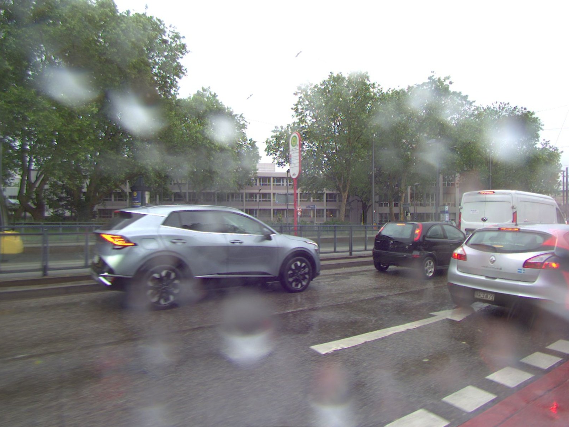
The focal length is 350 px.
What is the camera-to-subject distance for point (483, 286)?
16.6 feet

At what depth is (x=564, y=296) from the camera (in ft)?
15.0

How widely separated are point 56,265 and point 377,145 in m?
54.4

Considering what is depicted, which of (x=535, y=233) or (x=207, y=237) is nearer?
(x=535, y=233)

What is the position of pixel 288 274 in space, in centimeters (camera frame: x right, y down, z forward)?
(9, 116, 696)

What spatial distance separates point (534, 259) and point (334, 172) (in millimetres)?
42011

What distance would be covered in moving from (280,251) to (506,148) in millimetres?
62514

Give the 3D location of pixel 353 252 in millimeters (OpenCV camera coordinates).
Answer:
(2322, 1264, 11832)

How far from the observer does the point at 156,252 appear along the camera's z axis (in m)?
5.47

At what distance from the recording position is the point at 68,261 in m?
8.70

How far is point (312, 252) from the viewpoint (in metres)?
7.25

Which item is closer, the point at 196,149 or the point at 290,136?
the point at 290,136

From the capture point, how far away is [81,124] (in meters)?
25.4

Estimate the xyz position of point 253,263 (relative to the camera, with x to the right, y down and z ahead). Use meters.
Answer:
(-0.58, 0.88, 6.47)

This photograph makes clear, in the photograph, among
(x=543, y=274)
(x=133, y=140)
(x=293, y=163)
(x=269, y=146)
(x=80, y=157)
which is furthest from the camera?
(x=269, y=146)

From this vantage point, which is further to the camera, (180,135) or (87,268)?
(180,135)

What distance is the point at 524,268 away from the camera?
485 centimetres

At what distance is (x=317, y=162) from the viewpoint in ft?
145

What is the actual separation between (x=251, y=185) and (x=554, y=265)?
218ft

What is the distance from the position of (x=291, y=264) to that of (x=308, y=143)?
1550 inches

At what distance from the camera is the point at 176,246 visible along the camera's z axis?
18.6 feet

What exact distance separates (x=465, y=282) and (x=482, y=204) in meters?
8.28

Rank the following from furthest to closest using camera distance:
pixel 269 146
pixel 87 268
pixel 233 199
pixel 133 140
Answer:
pixel 233 199 > pixel 269 146 > pixel 133 140 > pixel 87 268
